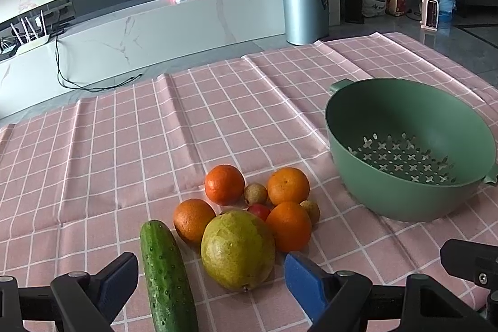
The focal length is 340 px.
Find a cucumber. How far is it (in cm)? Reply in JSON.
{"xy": [169, 283], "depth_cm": 26.7}
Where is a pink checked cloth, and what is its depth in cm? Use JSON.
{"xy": [28, 170], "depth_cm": 48.8}
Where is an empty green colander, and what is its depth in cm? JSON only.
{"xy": [411, 145], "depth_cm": 38.8}
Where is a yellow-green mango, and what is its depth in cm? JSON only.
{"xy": [237, 249], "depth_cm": 25.8}
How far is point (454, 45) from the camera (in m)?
1.554
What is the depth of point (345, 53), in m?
0.622
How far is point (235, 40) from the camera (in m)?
1.774
